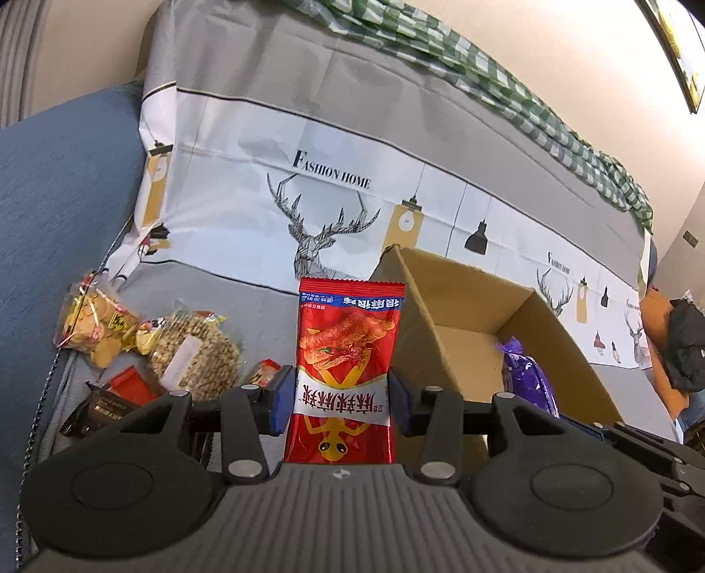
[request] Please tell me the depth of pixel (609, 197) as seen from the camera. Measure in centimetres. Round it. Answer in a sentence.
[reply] Pixel (609, 197) sits about 70 cm away.
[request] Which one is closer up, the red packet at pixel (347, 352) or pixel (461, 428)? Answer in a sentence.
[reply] Pixel (461, 428) is in front.
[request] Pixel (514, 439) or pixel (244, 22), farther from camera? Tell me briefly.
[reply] pixel (244, 22)
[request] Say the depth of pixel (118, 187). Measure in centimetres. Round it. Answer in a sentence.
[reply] That's 27 cm.
